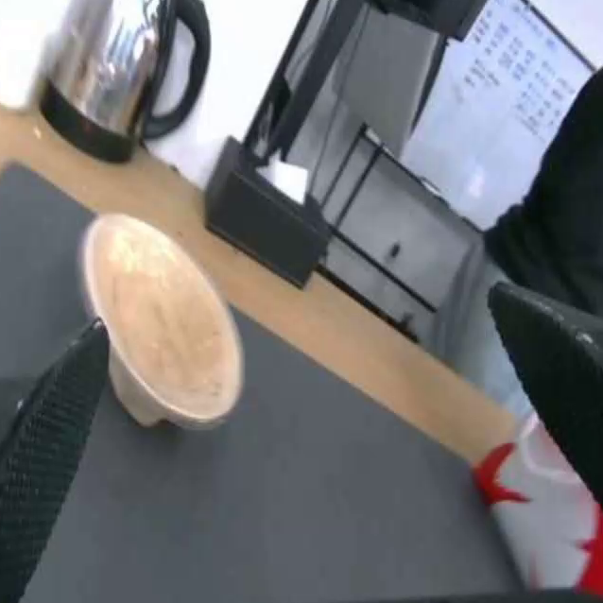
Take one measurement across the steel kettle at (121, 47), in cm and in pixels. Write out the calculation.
Physical size ≈ 20.5 cm
Edge pixels: (62, 30), (205, 73)
Size in pixels = sqrt((205 - 62)^2 + (73 - 30)^2) = 149 px
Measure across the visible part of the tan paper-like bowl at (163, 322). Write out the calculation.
Physical size ≈ 20.3 cm
Edge pixels: (130, 217), (197, 428)
Size in pixels = sqrt((197 - 130)^2 + (428 - 217)^2) = 221 px
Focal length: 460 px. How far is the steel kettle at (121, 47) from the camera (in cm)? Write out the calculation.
Depth = focal length * physical size / size in pixels = 460 * 20.5 / 149 = 63.3 cm
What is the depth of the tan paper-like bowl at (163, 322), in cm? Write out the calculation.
Depth = focal length * physical size / size in pixels = 460 * 20.3 / 221 = 42.3 cm
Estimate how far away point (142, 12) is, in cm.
60.9
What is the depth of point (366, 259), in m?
3.041
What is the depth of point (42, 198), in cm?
52.9
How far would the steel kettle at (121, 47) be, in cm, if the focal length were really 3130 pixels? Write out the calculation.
Depth = focal length * physical size / size in pixels = 3130 * 20.5 / 149 = 430.6 cm
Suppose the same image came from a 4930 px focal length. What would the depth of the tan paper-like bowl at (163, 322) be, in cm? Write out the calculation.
Depth = focal length * physical size / size in pixels = 4930 * 20.3 / 221 = 452.8 cm
